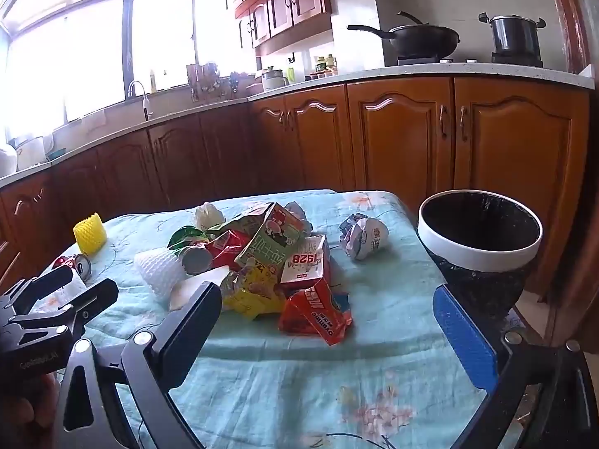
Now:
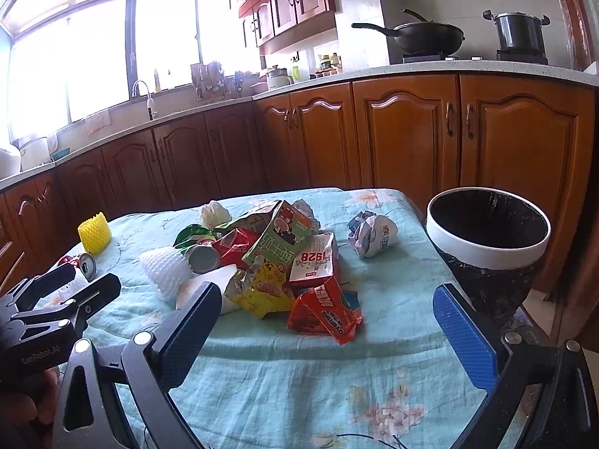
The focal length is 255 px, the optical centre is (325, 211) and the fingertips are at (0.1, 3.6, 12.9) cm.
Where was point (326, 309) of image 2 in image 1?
[316, 310]
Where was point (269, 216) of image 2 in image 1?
[261, 218]
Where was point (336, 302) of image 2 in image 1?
[326, 304]
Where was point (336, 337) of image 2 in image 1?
[326, 338]
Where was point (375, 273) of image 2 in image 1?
[366, 275]
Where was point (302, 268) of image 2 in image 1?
[293, 270]
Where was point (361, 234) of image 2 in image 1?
[352, 236]
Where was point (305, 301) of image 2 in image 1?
[295, 303]
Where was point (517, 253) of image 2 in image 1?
[508, 255]
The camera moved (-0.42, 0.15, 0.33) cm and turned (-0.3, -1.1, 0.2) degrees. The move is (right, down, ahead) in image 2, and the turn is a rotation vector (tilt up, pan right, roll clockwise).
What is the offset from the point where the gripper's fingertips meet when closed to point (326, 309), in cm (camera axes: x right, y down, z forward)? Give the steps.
In image 1: (316, 310)
Lens distortion: small
With the camera's turn undone = (316, 310) rotated by (0.3, 1.1, -0.2) degrees = (321, 308)
Parallax in x = 321 - 326 = -5 px, too small to triangulate
Estimated depth: about 19.7 cm
Right of the camera: about 0.1 cm
Down from the camera: about 7.9 cm
From the fingertips = (right, down, depth) - fingertips = (0.1, 7.9, 19.7) - (0.1, 3.6, 12.9) = (0.0, 4.3, 6.8) cm
Between the fingers? no
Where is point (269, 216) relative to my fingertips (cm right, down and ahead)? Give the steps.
In image 1: (261, 218)
Lens distortion: small
With the camera's turn undone = (261, 218) rotated by (0.3, 1.1, -0.2) degrees = (266, 217)
Parallax in x = 266 - 269 = -3 px, too small to triangulate
Estimated depth: about 32.6 cm
Right of the camera: about -7.3 cm
Down from the camera: about 0.7 cm
From the fingertips = (right, down, depth) - fingertips = (-7.3, 0.7, 32.6) - (0.1, 3.6, 12.9) = (-7.4, -2.9, 19.7) cm
Between the fingers? no
